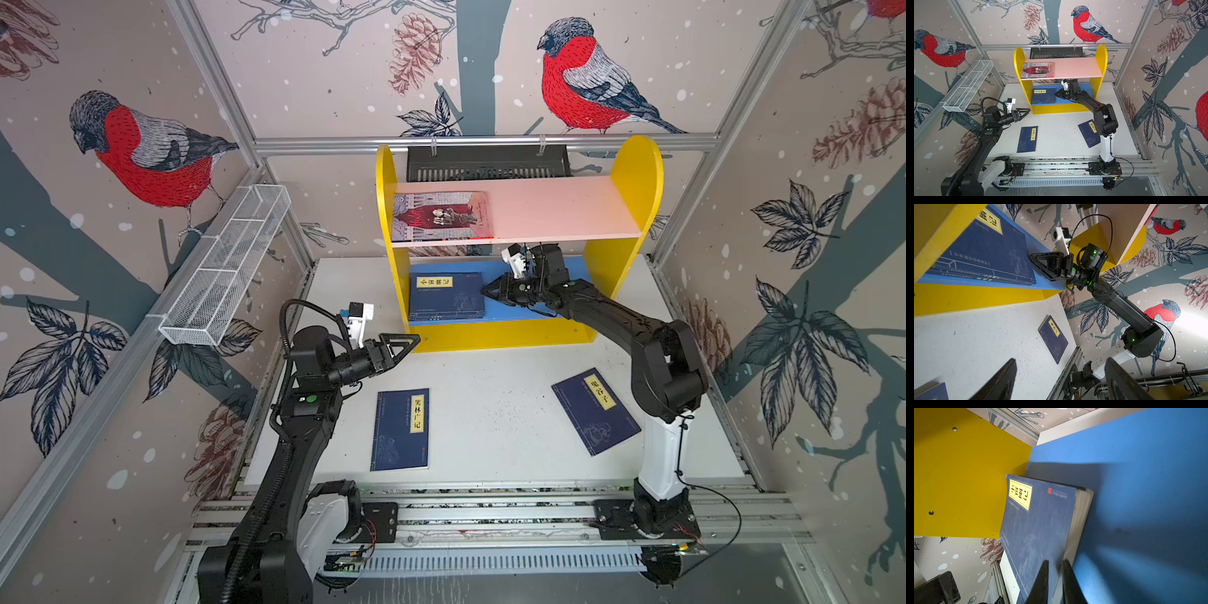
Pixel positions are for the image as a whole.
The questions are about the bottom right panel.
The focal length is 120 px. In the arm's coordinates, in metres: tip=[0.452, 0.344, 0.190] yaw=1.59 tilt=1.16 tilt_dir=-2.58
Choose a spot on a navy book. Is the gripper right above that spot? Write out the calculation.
Navy book: pixel (1039, 522)
Spot straight below the gripper: (1072, 563)
Offset right in the image ≈ -0.027 m
Offset up in the image ≈ 0.039 m
Image right, in the arm's axes = (cos(yaw), sin(yaw)) = (cos(1.59), sin(1.59)) = (-0.019, 1.000)
Image up, in the arm's axes = (-sin(yaw), cos(yaw)) = (-1.000, -0.019)
Move = offset right * image right + offset up * image up = -0.027 * (-0.019, 1.000) + 0.039 * (-1.000, -0.019) = (-0.038, -0.028) m
Target = tip + move = (0.452, 0.344) + (-0.038, -0.028) = (0.414, 0.316) m
Length of the move = sqrt((-0.038)^2 + (-0.028)^2) = 0.047 m
Lined up (within 0.02 m)? 0.047 >= 0.02, so no
